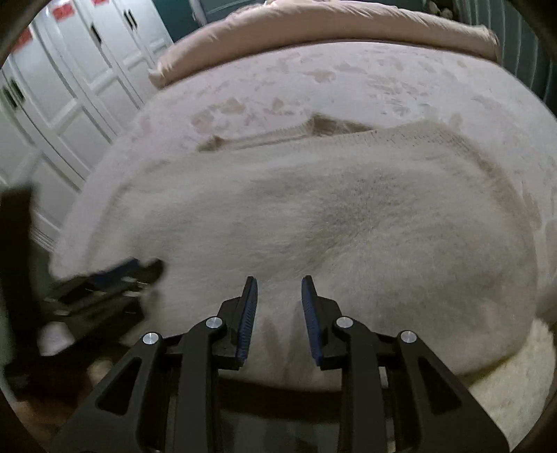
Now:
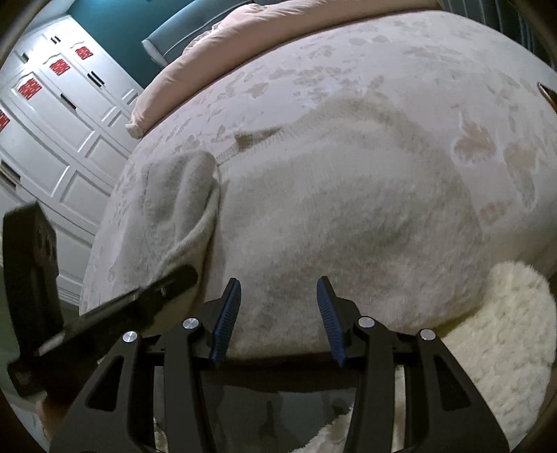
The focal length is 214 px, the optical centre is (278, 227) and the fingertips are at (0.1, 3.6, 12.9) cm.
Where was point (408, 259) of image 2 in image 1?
[495, 306]
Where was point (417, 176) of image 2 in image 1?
[510, 234]
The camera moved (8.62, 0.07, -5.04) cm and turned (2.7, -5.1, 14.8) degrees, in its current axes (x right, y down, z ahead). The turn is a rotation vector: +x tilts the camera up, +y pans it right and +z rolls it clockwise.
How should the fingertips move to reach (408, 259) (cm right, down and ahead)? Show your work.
Same point in image 1: (495, 306)
Lens distortion: too large to triangulate
Depth by eye ≈ 11.9 cm
Right of the camera ≈ 8.4 cm
Down from the camera ≈ 2.1 cm
From the fingertips = (right, down, depth) - fingertips = (8.4, 2.1, 11.9) - (0.1, 3.6, 12.9) = (8.3, -1.5, -1.0) cm
Is that point where the fingertips would close? no
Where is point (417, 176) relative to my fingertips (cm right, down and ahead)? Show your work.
Same point in image 1: (510, 234)
Lens distortion: too large to triangulate
Depth by eye ≈ 13.8 cm
Right of the camera ≈ 10.8 cm
Down from the camera ≈ -4.0 cm
From the fingertips = (right, down, depth) - fingertips = (10.8, -4.0, 13.8) - (0.1, 3.6, 12.9) = (10.7, -7.6, 0.9) cm
Is that point where the fingertips would close? no
